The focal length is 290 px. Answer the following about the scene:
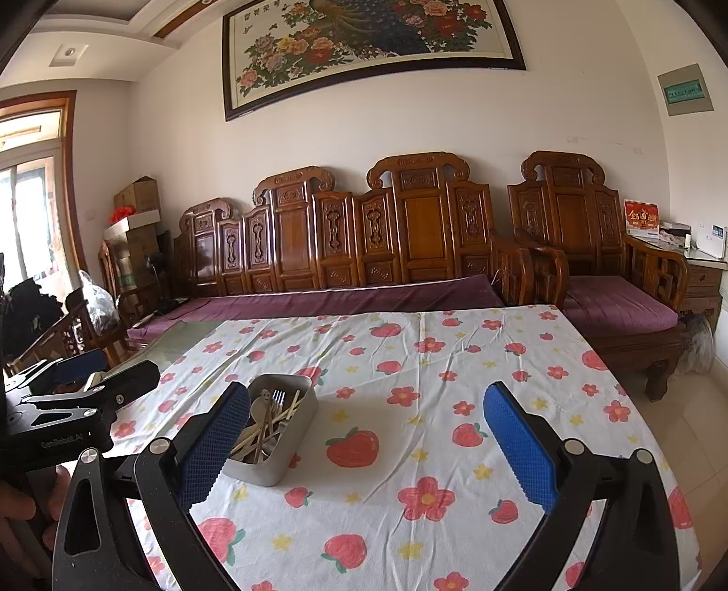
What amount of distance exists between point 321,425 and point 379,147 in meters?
1.384

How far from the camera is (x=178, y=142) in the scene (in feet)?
5.279

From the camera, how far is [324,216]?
150.3cm

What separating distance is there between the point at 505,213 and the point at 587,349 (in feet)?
3.380

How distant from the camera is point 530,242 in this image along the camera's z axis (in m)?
1.068

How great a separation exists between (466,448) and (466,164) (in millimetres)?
1311

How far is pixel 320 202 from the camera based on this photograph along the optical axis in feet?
4.909

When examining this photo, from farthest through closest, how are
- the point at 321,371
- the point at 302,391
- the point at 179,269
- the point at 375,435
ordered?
the point at 179,269 → the point at 321,371 → the point at 302,391 → the point at 375,435

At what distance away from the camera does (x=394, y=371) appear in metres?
0.562

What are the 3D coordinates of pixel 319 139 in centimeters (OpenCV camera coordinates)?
(-24.8, -87.2, 143.8)

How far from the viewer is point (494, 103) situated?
115.8 cm

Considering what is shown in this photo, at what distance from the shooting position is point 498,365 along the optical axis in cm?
51.7

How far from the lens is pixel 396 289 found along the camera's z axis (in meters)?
1.333

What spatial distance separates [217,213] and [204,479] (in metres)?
1.941

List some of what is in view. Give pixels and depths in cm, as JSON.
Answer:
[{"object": "tin", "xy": [274, 463], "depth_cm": 32.5}]

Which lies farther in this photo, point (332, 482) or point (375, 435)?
point (375, 435)

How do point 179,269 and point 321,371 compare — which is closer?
point 321,371

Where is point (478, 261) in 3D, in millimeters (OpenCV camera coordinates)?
(559, -170, 1330)
